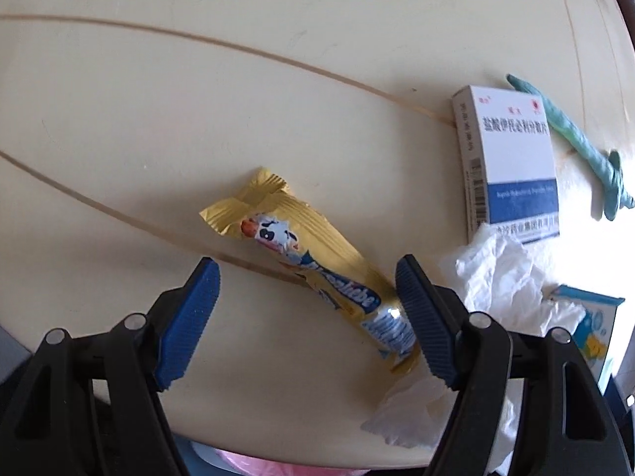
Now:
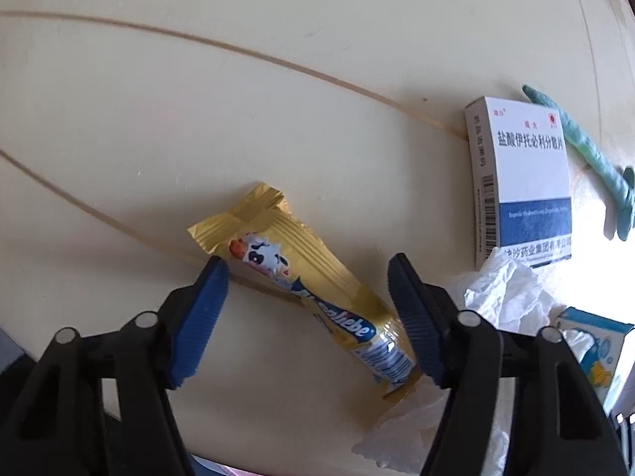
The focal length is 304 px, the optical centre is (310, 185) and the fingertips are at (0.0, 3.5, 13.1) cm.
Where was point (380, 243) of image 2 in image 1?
[378, 223]
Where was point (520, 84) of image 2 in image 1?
[504, 73]
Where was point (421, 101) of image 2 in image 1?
[410, 92]
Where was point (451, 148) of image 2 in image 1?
[440, 134]
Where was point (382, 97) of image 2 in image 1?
[373, 88]
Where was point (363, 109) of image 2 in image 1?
[356, 100]
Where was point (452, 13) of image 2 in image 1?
[438, 8]
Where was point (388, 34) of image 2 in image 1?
[377, 30]
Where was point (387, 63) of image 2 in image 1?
[377, 56]
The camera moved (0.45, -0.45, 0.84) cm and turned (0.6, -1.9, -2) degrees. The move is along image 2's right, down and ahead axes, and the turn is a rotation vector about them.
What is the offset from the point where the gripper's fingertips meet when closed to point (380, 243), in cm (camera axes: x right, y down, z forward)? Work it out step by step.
Match in image 1: (378, 223)
Lens distortion: too large to triangulate
Depth ~ 13.1 cm
Right of the camera = (x - centre x) * depth / focal length = (380 - 310) * 13.1 / 304 = 3.0 cm
Down from the camera = (y - centre y) * depth / focal length = (243 - 185) * 13.1 / 304 = 2.5 cm
From the fingertips = (right, down, depth) - fingertips = (3.0, 2.5, 13.1) - (0.0, 3.5, 13.1) = (3.0, -1.0, 0.0) cm
If I closed now, would that point be between the fingertips? maybe
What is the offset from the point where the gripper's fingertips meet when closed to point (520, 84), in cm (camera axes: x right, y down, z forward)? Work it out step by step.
Match in image 1: (504, 73)
Lens distortion: too large to triangulate
Depth ~ 14.9 cm
Right of the camera ~ 13.1 cm
Down from the camera ~ -6.3 cm
From the fingertips = (right, down, depth) - fingertips = (13.1, -6.3, 14.9) - (0.0, 3.5, 13.1) = (13.1, -9.8, 1.8) cm
If I closed now, would that point be between the fingertips? no
